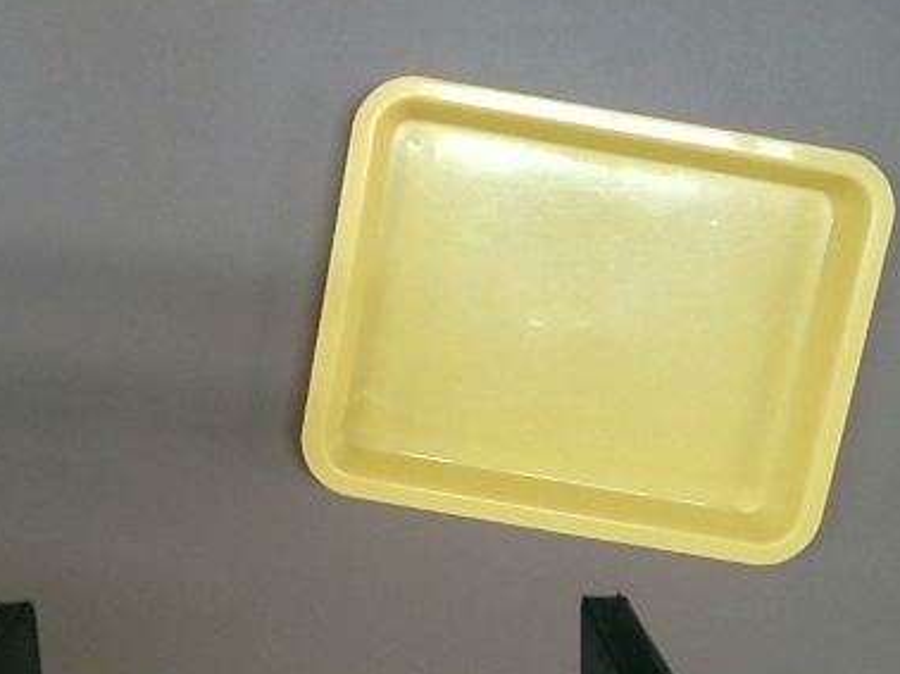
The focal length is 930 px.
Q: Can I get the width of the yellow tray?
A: 32.7 cm
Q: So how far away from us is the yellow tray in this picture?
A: 59.1 cm
